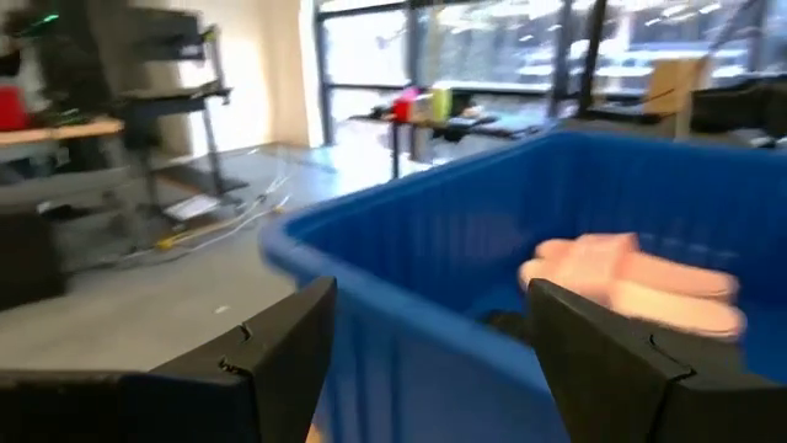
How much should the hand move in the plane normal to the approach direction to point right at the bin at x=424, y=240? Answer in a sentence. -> The in-plane displacement from the gripper axis to the bin at x=424, y=240 amounts to 0.018 metres to the right and 0.102 metres down.
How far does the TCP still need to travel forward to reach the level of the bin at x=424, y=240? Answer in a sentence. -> The remaining forward travel before the fingers are even with the bin at x=424, y=240 is 0.292 metres.
